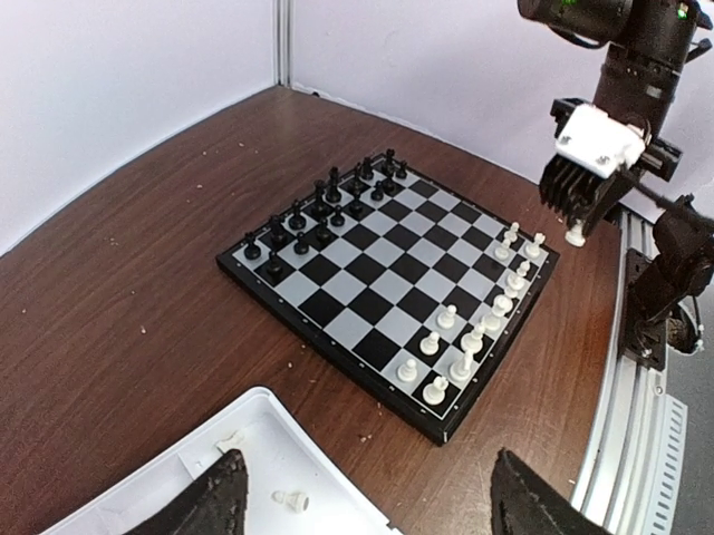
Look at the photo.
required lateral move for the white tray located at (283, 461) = left
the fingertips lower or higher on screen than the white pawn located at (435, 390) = lower
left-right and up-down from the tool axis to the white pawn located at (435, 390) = 52mm to the right, 113mm down
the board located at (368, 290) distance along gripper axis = 257mm
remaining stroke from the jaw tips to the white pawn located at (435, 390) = 163mm
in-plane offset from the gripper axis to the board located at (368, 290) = 2mm to the left, 70mm down
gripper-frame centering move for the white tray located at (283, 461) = 66mm to the left, 148mm down
